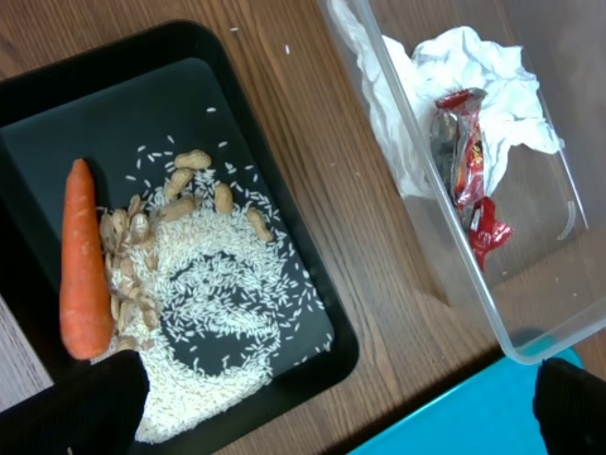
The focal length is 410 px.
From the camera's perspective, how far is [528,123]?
31.6 centimetres

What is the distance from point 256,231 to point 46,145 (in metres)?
0.155

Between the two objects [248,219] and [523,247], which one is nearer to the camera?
[248,219]

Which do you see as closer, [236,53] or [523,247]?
[236,53]

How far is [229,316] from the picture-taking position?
32.1 cm

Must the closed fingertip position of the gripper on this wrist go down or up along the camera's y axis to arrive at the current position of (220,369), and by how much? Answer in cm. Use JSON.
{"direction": "down", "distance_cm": 7.5}

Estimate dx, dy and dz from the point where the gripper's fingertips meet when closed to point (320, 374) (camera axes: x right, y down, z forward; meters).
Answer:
(0.005, 0.081, 0.225)

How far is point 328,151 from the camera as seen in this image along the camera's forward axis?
32.8 cm

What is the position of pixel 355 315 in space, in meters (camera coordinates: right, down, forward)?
(0.044, 0.073, 0.338)

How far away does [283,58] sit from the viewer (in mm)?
319

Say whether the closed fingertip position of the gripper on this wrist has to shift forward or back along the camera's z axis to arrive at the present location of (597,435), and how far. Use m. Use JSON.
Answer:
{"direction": "back", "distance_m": 0.025}

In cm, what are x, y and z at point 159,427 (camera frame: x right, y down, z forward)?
(-10.7, 15.1, 31.8)

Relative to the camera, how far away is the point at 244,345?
0.324 meters

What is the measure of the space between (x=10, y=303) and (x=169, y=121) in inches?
6.17

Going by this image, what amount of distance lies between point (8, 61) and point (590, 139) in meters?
0.447

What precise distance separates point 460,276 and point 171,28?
0.867ft

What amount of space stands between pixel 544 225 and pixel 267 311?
264 millimetres

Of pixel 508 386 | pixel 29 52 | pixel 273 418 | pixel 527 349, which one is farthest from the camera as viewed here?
pixel 508 386

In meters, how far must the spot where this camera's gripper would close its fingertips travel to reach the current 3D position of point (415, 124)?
0.185

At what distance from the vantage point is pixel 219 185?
0.314 m

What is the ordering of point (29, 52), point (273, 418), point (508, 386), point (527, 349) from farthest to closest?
point (508, 386) → point (273, 418) → point (29, 52) → point (527, 349)

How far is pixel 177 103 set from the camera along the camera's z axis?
1.014 ft

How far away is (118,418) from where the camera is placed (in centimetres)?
8.8

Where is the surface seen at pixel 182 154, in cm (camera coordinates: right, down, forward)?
(-8.7, -5.3, 30.8)

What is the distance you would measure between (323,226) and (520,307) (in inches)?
7.94

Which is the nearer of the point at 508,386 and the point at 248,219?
the point at 248,219

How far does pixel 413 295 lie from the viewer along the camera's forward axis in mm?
345
